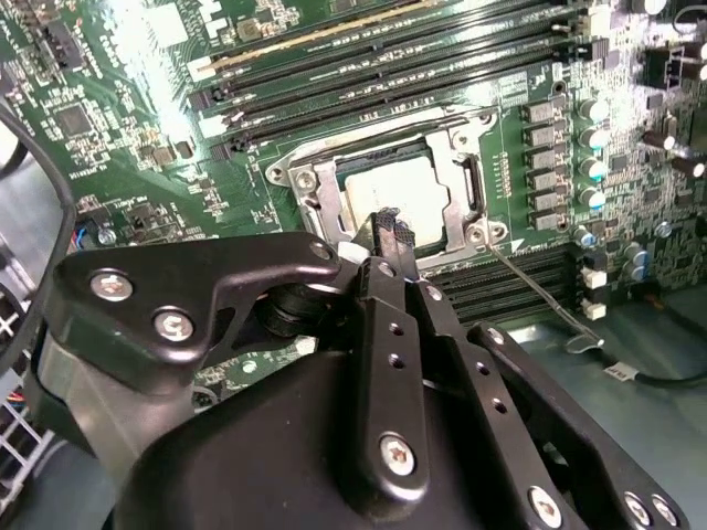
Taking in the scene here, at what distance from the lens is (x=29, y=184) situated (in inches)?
8.12

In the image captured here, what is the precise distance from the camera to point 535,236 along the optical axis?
0.22m

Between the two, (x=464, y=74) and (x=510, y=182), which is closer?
(x=464, y=74)

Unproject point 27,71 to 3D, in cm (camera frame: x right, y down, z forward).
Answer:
(-12.8, -7.5, 17.1)

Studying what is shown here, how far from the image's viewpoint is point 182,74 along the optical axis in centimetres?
17.4

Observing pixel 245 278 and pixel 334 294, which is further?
pixel 334 294

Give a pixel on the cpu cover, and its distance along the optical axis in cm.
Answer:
[463, 177], 19.3 cm

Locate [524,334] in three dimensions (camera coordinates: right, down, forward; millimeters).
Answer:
(96, 40, 243)

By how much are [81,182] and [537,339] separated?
0.24 m

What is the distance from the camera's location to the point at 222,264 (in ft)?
0.30

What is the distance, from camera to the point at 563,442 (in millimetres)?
98

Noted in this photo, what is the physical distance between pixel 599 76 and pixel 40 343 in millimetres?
210

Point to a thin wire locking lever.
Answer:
(555, 306)

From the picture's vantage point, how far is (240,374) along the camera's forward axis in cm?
25.1

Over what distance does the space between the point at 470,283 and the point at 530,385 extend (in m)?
0.12

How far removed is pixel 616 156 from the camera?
0.20 m

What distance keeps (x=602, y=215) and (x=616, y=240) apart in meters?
0.02

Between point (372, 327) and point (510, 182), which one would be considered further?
point (510, 182)

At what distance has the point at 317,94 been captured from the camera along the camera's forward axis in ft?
0.58
